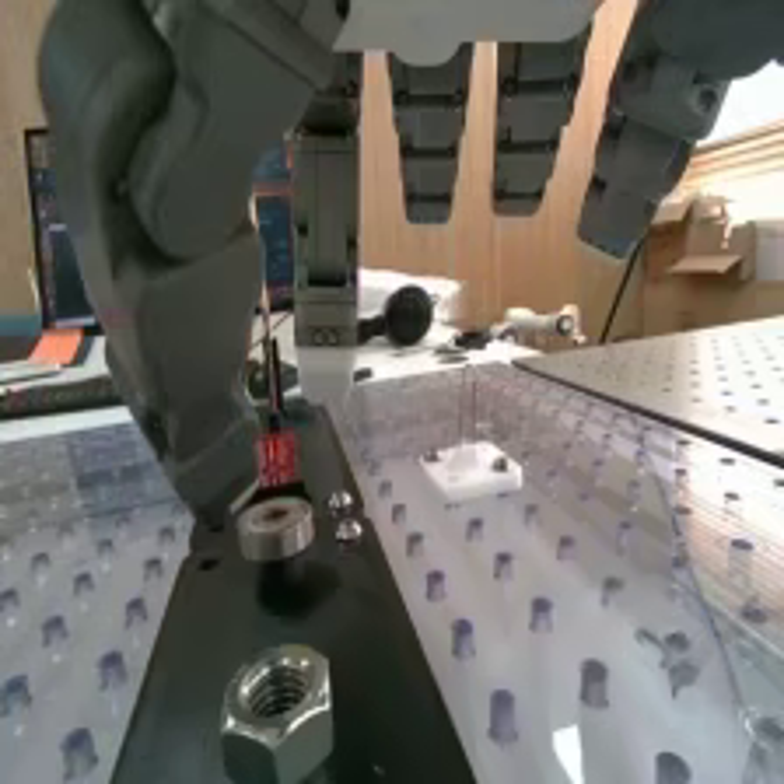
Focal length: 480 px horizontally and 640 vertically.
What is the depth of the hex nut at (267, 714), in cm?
8.4
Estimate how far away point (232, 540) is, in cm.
17.8
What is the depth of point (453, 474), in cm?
21.6
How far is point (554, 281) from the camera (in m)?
2.864
